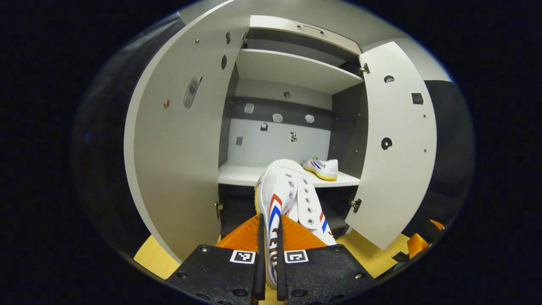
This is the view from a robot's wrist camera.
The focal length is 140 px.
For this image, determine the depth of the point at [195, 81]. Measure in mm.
Looks like 134 mm.
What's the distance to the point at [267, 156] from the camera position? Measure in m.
Roughly 0.633 m.
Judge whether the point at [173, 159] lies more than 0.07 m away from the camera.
yes
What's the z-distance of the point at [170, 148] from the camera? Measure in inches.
It's roughly 4.6 in from the lens.
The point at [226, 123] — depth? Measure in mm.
Estimated at 484 mm.
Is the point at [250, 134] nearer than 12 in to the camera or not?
no
